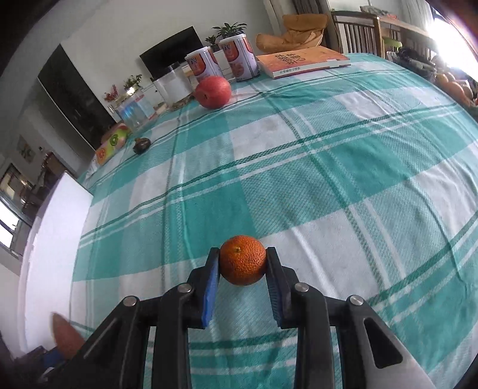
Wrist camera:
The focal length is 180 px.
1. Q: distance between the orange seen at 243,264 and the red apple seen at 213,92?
Approx. 29.5cm.
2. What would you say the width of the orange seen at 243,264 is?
Approx. 2.8cm.
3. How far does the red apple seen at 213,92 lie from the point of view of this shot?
Approx. 27.7cm.
